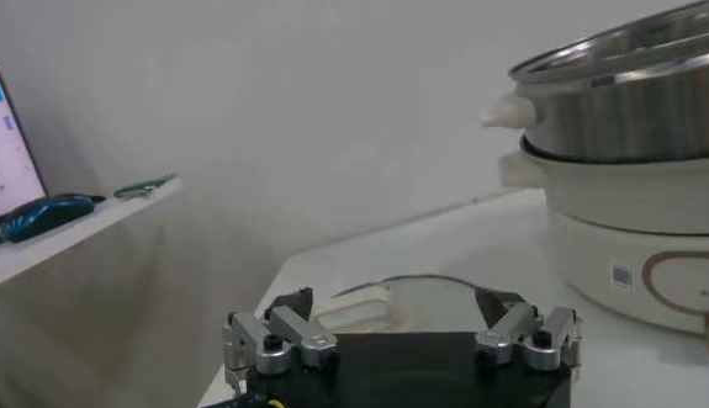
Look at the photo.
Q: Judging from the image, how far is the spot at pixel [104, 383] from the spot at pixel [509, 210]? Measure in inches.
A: 39.1 inches
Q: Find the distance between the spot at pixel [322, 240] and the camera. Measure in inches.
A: 30.4 inches
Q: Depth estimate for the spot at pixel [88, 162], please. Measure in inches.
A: 31.8 inches
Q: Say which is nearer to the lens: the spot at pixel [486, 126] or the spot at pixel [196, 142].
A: the spot at pixel [486, 126]
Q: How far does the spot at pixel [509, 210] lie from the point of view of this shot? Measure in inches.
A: 24.5 inches
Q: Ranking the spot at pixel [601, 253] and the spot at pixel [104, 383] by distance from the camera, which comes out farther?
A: the spot at pixel [104, 383]
